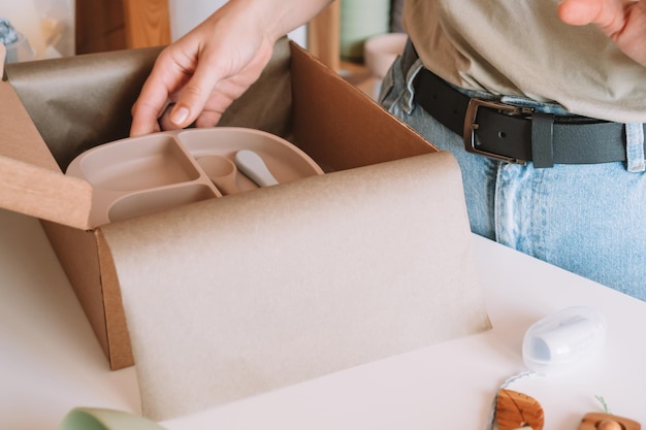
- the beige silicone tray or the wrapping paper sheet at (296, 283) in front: wrapping paper sheet
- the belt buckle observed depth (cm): 111.3
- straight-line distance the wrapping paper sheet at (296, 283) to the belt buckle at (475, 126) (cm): 31.7
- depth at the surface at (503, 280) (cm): 102.0
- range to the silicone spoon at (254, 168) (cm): 108.5
